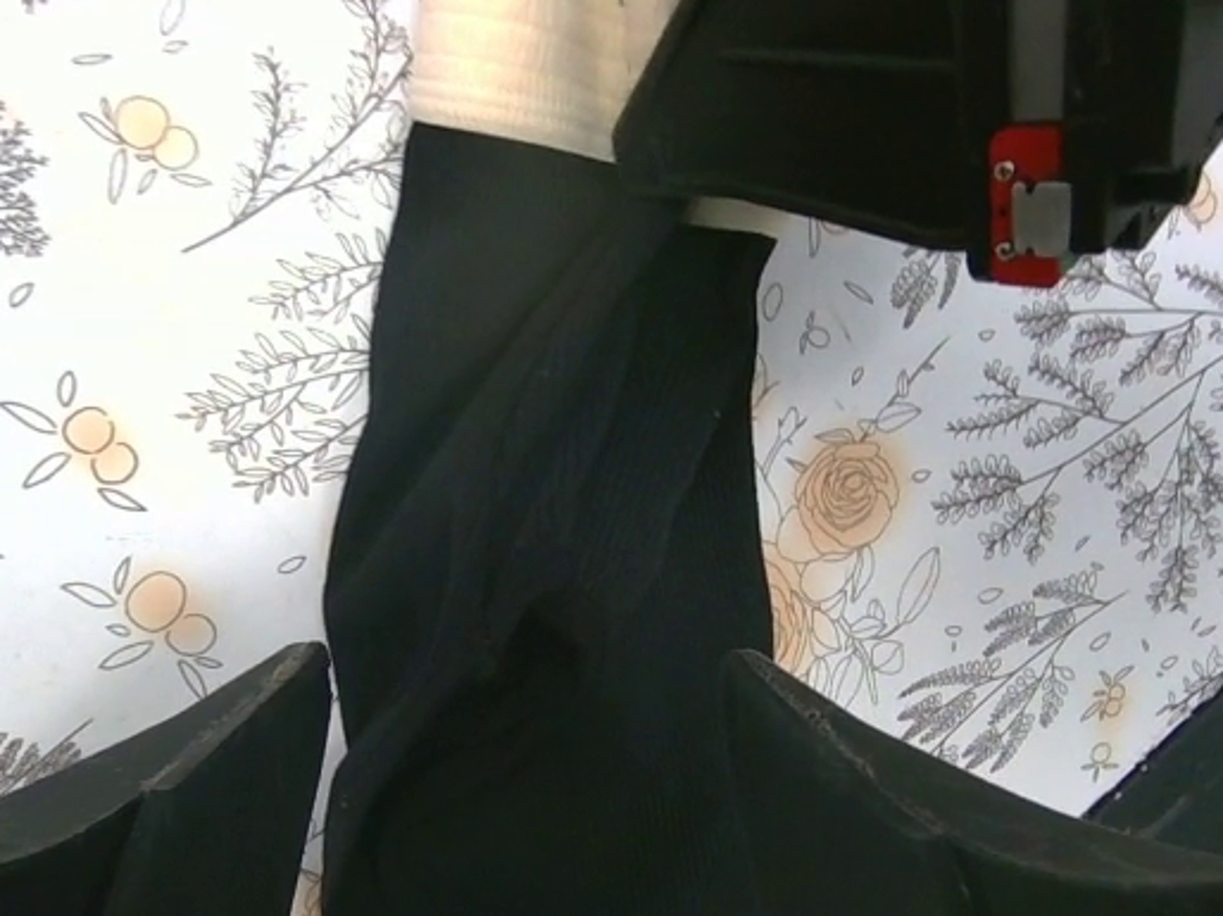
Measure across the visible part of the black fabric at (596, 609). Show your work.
Actual size ≈ 9.9 cm
Edges: (327, 609), (767, 609)
Apparent size = 767 − 327 = 440 px
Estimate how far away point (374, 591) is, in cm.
18.7
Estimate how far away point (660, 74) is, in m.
0.158
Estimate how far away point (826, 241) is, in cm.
21.4
